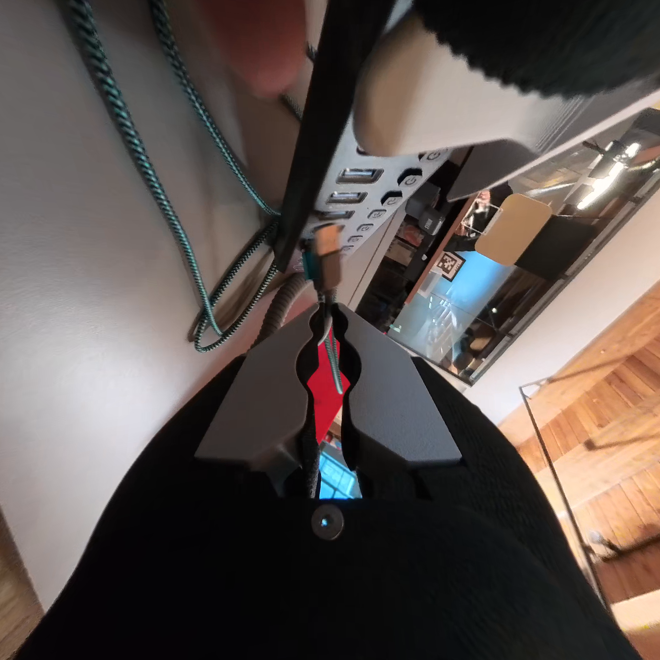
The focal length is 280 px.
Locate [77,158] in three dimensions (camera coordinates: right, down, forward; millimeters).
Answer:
(-69, -47, 76)

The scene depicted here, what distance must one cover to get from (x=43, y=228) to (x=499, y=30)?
0.110 m

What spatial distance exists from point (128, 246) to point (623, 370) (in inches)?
185.51

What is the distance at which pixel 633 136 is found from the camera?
2.760 m

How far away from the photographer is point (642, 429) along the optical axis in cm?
240.1

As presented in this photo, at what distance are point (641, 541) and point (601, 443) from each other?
0.730m

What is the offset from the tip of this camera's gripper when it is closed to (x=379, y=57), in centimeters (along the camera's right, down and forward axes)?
(0.7, -2.5, -11.4)

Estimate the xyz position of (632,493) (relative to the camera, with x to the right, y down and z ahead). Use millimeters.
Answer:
(2700, 1458, 2470)

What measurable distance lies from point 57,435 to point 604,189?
78.71 inches

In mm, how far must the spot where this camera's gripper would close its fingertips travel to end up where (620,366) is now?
4662

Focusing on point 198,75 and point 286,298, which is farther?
point 286,298

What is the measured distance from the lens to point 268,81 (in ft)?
0.313

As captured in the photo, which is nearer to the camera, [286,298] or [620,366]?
[286,298]

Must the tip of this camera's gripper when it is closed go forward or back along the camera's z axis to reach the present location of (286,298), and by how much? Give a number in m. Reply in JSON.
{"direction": "forward", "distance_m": 0.019}

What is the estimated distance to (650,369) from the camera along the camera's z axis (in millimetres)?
2933

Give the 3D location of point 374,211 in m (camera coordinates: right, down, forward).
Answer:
(0.018, -0.047, 0.109)

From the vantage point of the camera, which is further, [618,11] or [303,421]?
[303,421]

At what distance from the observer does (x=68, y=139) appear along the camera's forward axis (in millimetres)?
72

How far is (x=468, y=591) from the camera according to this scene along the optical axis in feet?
0.138

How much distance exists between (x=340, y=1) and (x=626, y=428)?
367.2cm

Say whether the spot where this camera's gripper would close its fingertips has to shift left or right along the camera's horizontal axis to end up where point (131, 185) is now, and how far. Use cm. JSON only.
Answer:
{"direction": "left", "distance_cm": 6.5}

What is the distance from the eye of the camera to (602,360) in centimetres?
335.5

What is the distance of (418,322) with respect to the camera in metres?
4.202

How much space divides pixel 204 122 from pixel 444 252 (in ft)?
9.314

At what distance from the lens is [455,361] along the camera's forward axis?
4.201m

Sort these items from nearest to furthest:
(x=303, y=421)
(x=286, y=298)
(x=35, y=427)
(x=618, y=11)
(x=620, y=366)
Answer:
(x=618, y=11) → (x=303, y=421) → (x=35, y=427) → (x=286, y=298) → (x=620, y=366)

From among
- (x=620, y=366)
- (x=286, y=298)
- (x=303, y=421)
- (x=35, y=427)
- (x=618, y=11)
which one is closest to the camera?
(x=618, y=11)
